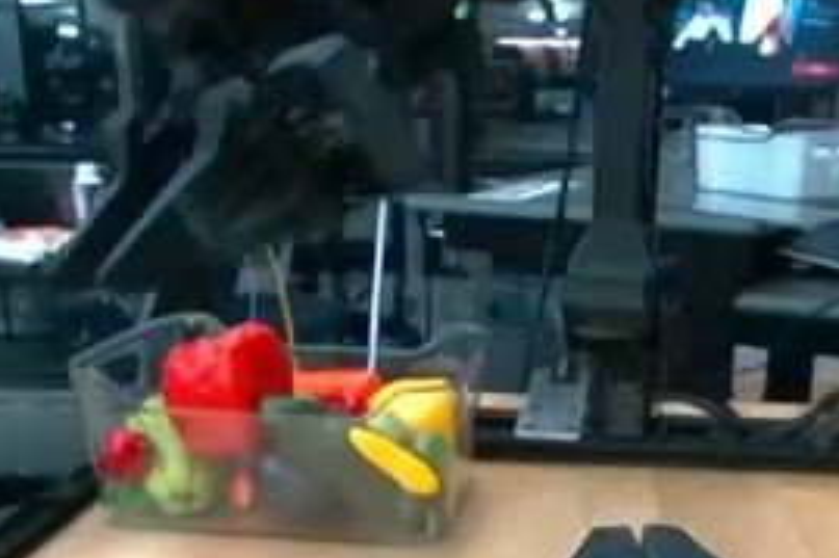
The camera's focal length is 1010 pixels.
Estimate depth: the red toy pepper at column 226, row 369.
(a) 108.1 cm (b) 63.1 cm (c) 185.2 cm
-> (b)
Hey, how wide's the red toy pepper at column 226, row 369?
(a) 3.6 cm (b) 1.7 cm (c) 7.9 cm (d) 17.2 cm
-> (c)
